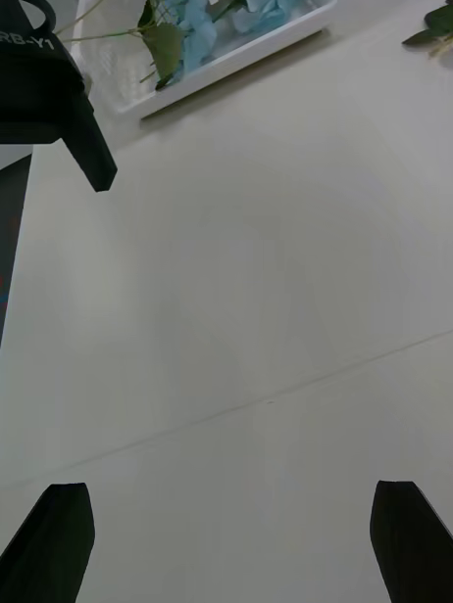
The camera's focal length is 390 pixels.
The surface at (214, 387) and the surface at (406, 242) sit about 20.0 cm from each other.
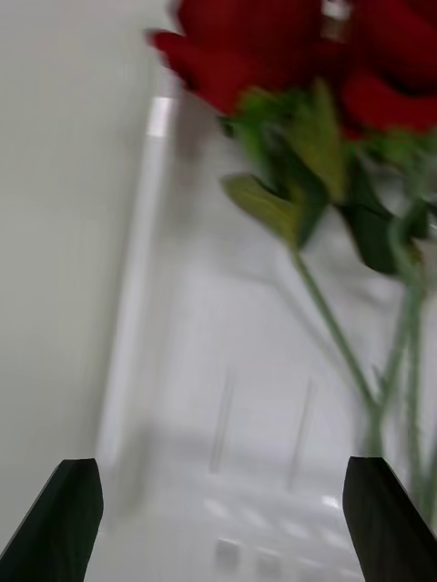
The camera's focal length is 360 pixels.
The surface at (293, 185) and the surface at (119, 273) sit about 12.9 cm from each other.
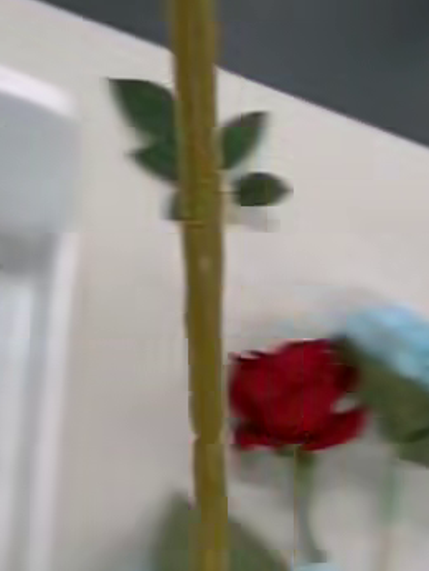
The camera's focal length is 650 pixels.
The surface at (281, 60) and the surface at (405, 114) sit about 46.7 cm from each other.
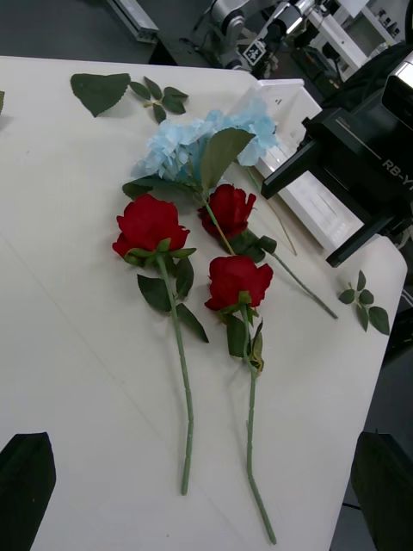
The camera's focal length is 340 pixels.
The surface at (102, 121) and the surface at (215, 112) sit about 16.8 cm from each other.
